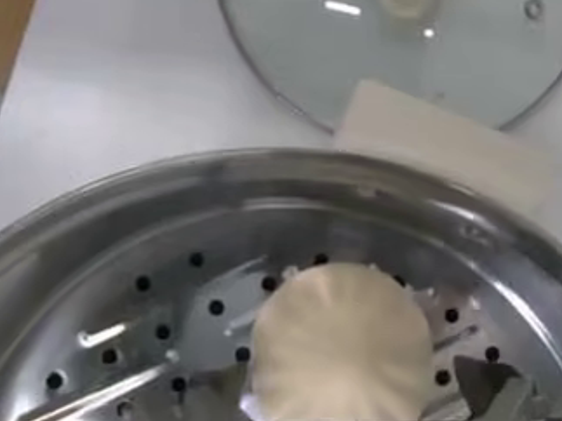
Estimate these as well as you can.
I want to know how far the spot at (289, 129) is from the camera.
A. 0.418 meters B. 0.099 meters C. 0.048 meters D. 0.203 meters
A

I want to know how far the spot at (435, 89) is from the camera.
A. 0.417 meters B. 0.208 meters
A

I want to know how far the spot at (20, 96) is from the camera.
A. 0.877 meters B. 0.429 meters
B

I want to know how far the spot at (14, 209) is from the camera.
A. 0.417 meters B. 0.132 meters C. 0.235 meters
A

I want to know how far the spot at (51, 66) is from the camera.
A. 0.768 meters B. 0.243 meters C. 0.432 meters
C

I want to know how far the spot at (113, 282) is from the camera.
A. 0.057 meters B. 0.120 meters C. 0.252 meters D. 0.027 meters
C

